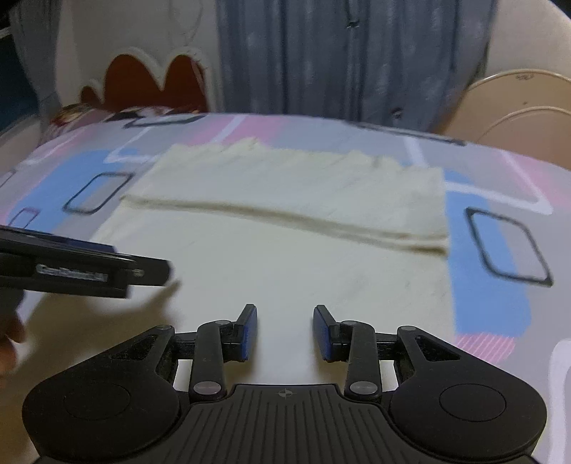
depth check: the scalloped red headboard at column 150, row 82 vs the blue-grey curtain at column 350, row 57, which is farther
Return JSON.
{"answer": "scalloped red headboard"}

